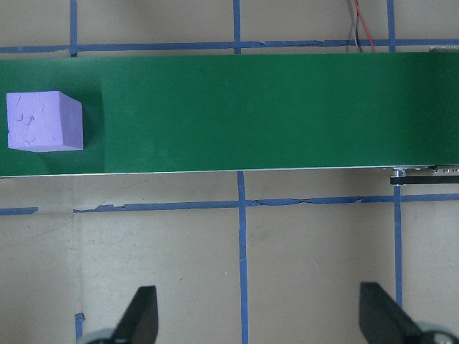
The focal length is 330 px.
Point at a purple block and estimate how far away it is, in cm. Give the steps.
Location: (45, 120)
Endpoints: (43, 92), (45, 151)
Size in the image = √((45 − 43)² + (151 − 92)²) = 59 px
True size ≈ 6.9 cm
Distance = focal length × true size ÷ size in the image = 330 × 6.9 ÷ 59 = 38.6 cm
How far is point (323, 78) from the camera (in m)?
0.434
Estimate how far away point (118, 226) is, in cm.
49.7
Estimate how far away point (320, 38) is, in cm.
50.4
